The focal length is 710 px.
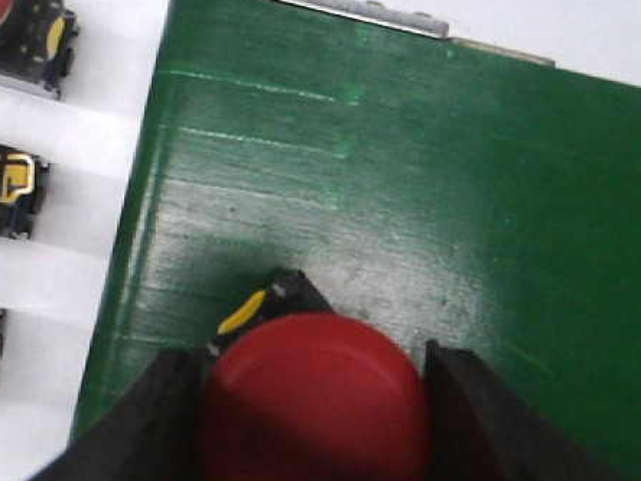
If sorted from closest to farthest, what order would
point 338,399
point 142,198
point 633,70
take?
point 338,399 → point 142,198 → point 633,70

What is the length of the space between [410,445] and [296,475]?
0.061 ft

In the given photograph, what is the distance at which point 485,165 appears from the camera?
20.2 centimetres

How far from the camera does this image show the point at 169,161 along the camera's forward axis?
0.636ft

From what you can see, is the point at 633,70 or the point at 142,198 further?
the point at 633,70

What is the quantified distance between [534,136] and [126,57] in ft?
0.49

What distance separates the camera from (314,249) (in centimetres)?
19.7

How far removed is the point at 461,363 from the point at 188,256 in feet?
0.33

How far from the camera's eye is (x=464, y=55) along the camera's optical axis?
0.20m

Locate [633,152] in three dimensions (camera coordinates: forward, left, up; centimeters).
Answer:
(20.6, -9.0, 2.5)

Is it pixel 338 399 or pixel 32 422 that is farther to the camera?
pixel 32 422

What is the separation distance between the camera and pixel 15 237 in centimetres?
23.6

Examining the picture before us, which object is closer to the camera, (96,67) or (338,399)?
(338,399)

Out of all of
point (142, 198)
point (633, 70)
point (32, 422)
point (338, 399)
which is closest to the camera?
point (338, 399)

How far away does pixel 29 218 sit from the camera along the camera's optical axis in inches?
9.68

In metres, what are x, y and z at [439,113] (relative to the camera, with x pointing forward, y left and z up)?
(0.201, -0.034, 0.036)

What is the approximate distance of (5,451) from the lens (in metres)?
0.25

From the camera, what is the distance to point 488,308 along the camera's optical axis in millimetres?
200

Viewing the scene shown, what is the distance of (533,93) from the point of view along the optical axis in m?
0.20

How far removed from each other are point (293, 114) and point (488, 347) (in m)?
0.09

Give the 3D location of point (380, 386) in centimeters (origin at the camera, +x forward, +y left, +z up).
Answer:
(11.2, -0.9, -2.3)

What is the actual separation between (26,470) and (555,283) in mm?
191

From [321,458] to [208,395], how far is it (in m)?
0.02
